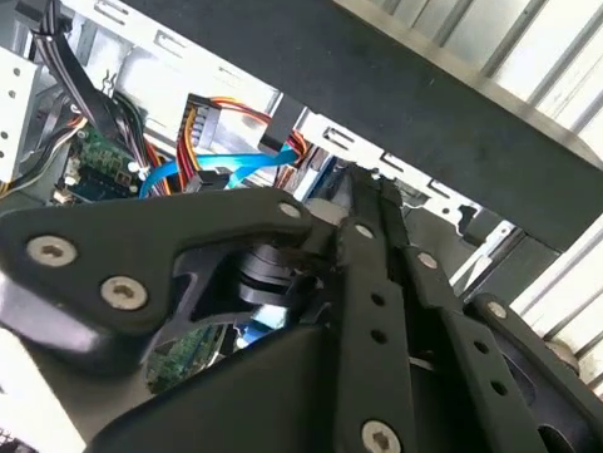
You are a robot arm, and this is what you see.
Between the spot at (124, 159) and the spot at (576, 427), what's closest to the camera? Answer in JSON.
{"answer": "spot at (576, 427)"}
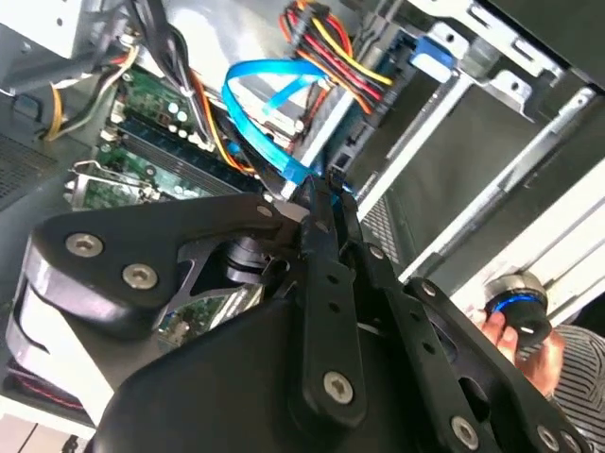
Between the spot at (136, 110) and the spot at (579, 101), what's closest to the camera? Answer in JSON.
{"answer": "spot at (579, 101)"}
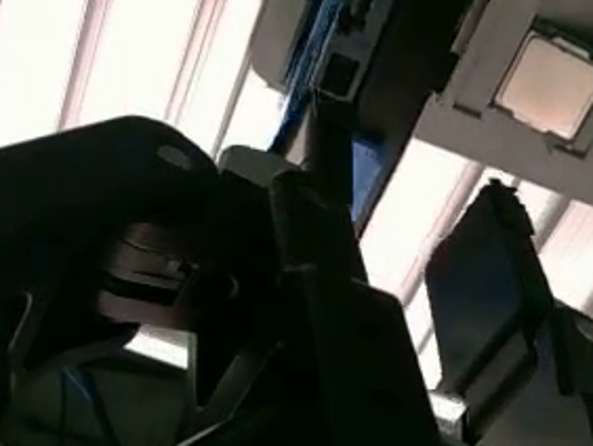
Between the spot at (135, 70) and the spot at (41, 171), what's closest to the camera? Answer in JSON.
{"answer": "spot at (41, 171)"}
